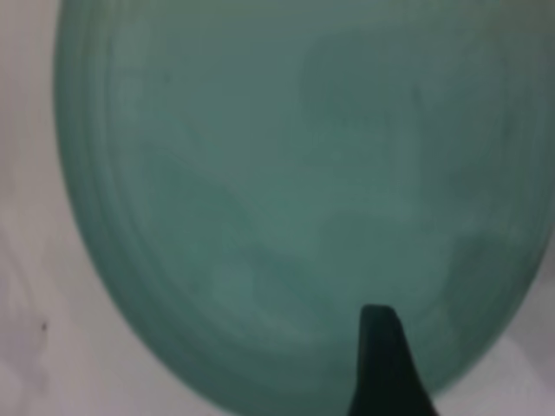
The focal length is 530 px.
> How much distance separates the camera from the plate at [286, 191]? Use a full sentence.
In camera coordinates, the plate at [286, 191] has a depth of 19.9cm.
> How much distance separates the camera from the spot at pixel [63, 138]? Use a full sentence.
In camera coordinates, the spot at pixel [63, 138] has a depth of 27.0cm.
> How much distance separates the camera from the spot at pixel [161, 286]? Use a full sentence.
In camera coordinates, the spot at pixel [161, 286] has a depth of 25.2cm.
